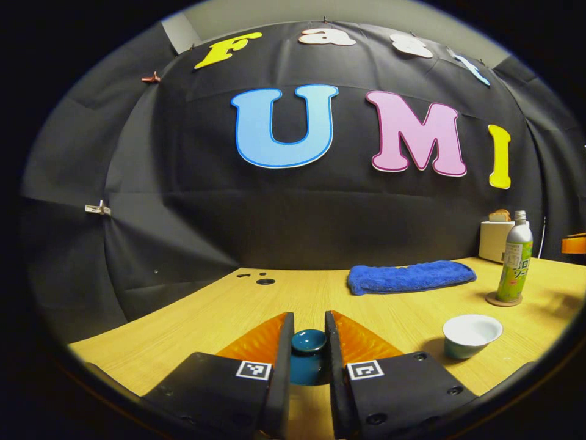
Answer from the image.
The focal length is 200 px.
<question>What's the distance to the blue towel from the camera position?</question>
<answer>42.8 centimetres.</answer>
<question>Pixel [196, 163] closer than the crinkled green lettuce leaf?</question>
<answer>No crinkled green lettuce leaf visible.</answer>
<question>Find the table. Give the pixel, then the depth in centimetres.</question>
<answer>[260, 305], 37.1 centimetres</answer>
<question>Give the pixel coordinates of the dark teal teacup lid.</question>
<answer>[307, 355]</answer>
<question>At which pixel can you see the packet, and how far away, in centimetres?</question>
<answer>No packet in this image.</answer>
